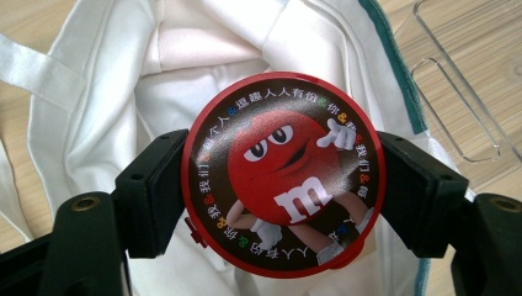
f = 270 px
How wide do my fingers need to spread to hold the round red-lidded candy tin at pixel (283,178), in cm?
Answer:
5.7cm.
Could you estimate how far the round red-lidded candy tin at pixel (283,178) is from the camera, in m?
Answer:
0.072m.
